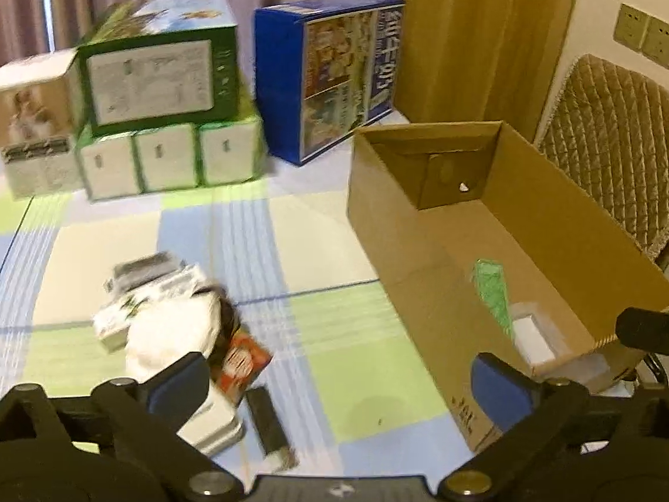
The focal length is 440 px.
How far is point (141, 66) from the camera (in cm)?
45.8
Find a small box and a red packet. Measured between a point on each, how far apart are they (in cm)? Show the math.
Small box: at (324, 54), depth ≈ 57.2 cm
Red packet: at (246, 356), depth ≈ 38.7 cm
Offset in the image plane ≈ 37.6 cm
Depth offset = 57.2 − 38.7 = 18.5 cm
Straight-line distance = √(offset in the image plane² + depth offset²) = √(37.6² + 18.5²) = 41.9 cm
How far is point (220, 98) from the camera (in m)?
0.52
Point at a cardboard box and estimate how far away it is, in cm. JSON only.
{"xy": [31, 102], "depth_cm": 45.2}
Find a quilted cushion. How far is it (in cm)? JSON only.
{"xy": [624, 139], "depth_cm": 74.7}
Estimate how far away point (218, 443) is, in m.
0.32
